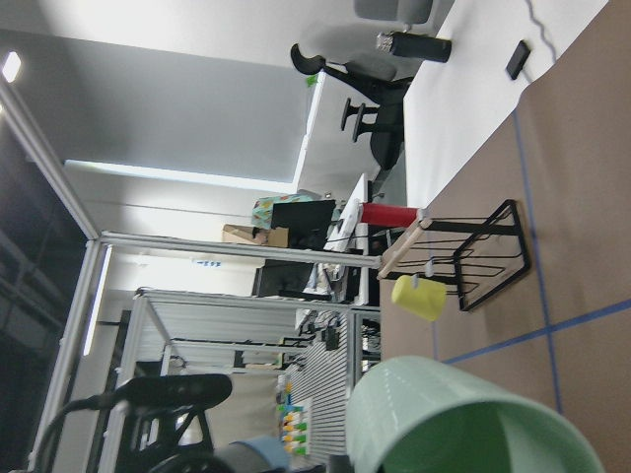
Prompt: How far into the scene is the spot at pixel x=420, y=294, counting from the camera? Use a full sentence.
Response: In this image, the depth of the spot at pixel x=420, y=294 is roughly 84 cm.

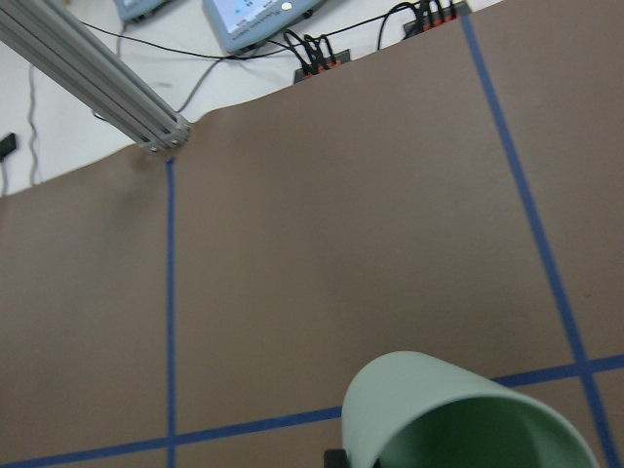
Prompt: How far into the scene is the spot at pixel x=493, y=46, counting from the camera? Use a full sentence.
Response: In this image, the depth of the spot at pixel x=493, y=46 is roughly 49 cm.

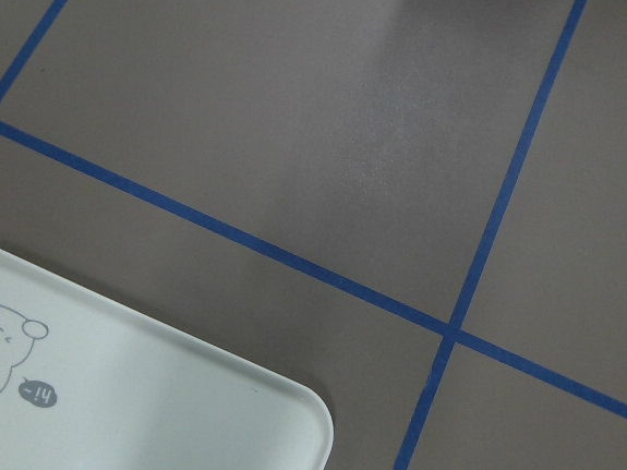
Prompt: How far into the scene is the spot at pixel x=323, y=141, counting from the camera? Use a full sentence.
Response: In this image, the depth of the spot at pixel x=323, y=141 is roughly 41 cm.

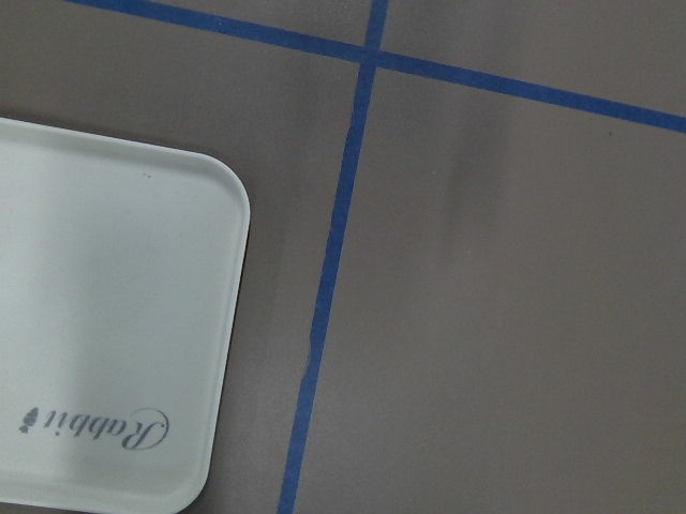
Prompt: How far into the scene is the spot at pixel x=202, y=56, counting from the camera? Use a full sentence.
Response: In this image, the depth of the spot at pixel x=202, y=56 is roughly 30 cm.

